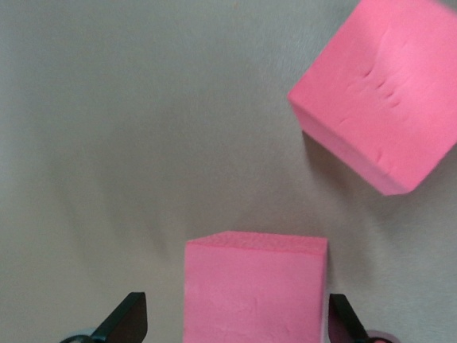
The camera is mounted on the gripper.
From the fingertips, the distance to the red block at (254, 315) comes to 0.040m.
